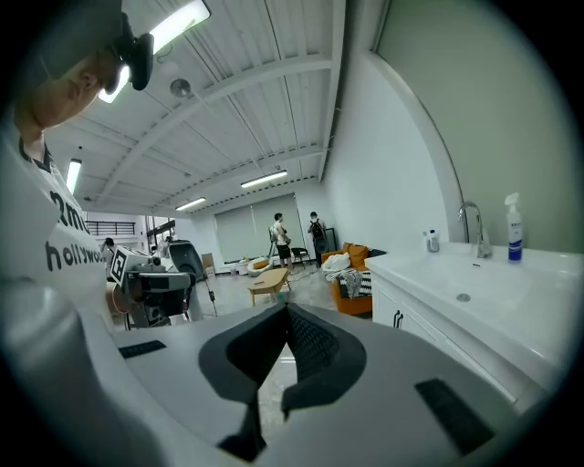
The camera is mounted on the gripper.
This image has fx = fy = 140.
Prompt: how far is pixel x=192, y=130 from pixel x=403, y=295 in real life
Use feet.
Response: 9.1 ft

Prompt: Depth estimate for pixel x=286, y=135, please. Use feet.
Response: 7.2 ft

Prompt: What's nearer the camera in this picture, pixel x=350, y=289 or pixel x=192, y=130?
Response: pixel x=350, y=289

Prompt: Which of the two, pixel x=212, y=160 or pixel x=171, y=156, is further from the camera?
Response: pixel x=212, y=160

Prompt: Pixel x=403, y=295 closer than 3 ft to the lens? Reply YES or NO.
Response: YES

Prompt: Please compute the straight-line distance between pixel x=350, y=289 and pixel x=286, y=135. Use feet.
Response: 8.5 ft

